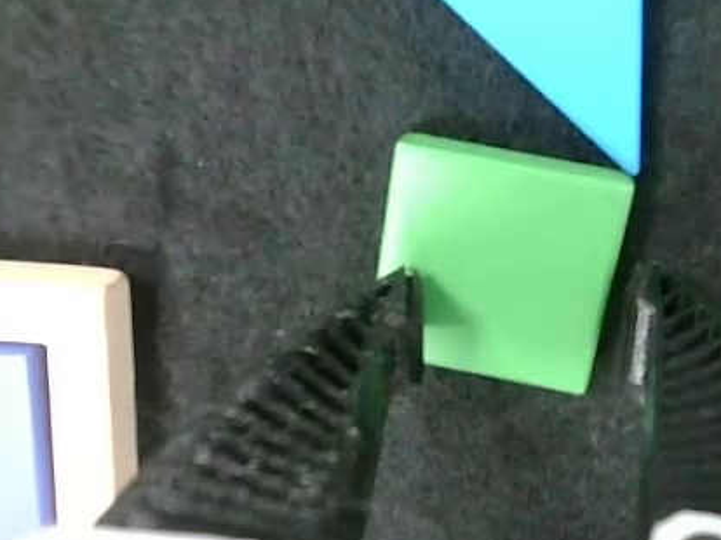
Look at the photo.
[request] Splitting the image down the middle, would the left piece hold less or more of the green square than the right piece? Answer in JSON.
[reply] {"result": "less"}
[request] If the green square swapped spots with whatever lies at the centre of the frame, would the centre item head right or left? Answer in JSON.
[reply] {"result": "right"}
